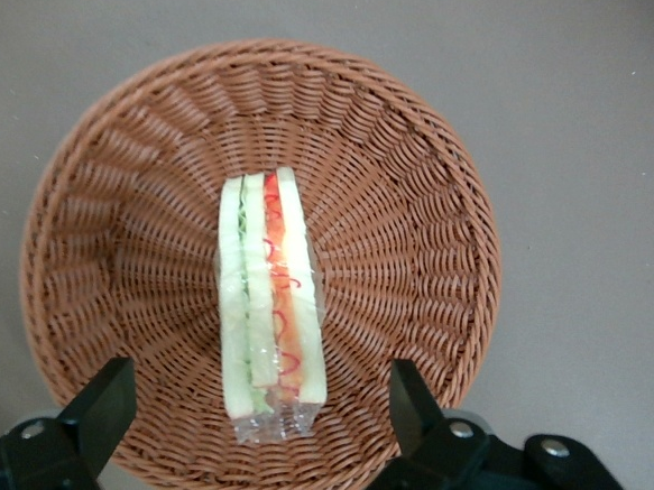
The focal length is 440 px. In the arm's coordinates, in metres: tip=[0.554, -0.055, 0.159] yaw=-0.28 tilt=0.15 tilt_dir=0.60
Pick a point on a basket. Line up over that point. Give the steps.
Basket: pixel (121, 238)
Going straight down, the gripper lands at: (263, 328)
Gap right in the image ≈ -0.094 m
Gap up in the image ≈ 0.038 m
Image right, in the arm's axes = (cos(yaw), sin(yaw)) = (cos(-0.28), sin(-0.28)) = (0.961, -0.276)
Image up, in the arm's axes = (-sin(yaw), cos(yaw)) = (0.276, 0.961)
Move = gap right × image right + gap up × image up = -0.094 × (0.961, -0.276) + 0.038 × (0.276, 0.961) = (-0.080, 0.062) m
Goal = tip + move = (0.554, -0.055) + (-0.080, 0.062) = (0.474, 0.007) m
Length of the move = √((-0.080)² + 0.062²) = 0.101 m
Lined up already (within 0.02 m)? 0.101 ≥ 0.02, so no
